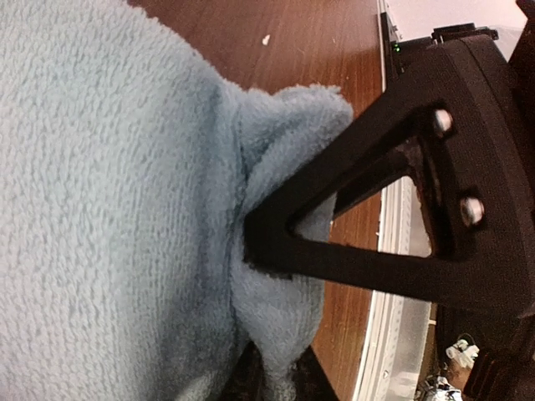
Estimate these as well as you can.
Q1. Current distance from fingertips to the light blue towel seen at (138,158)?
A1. 8.0 centimeters.

